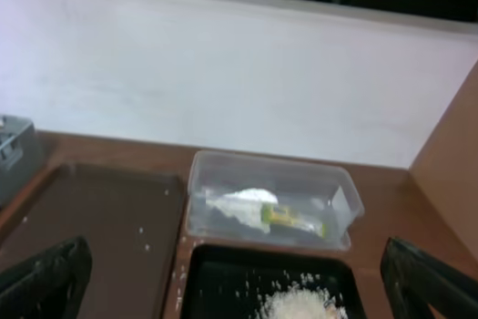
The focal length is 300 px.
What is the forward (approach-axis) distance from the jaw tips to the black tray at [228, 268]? 308 millimeters
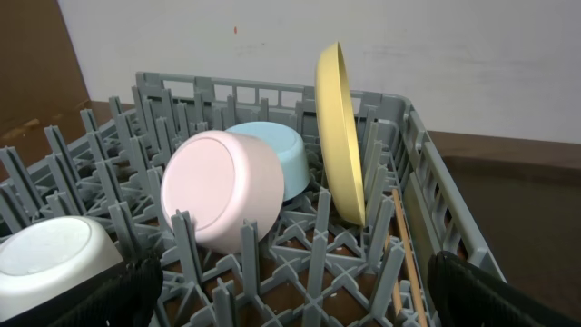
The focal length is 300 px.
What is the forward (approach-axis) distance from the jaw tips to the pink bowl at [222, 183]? 144 millimeters
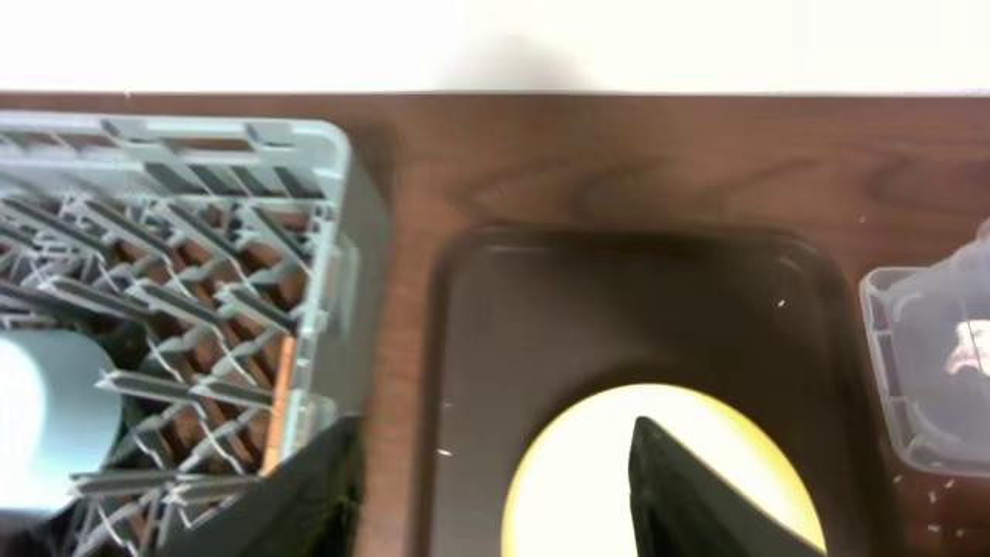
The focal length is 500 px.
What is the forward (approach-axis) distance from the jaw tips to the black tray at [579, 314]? 252 millimeters
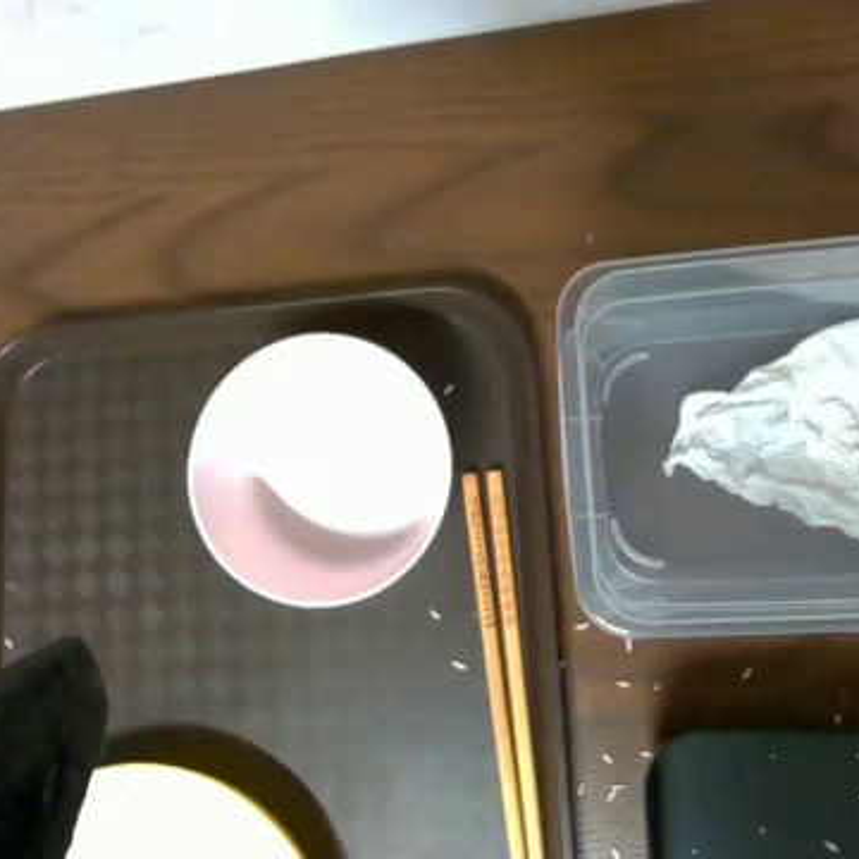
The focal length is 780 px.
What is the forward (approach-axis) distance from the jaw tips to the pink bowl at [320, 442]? 268 millimeters
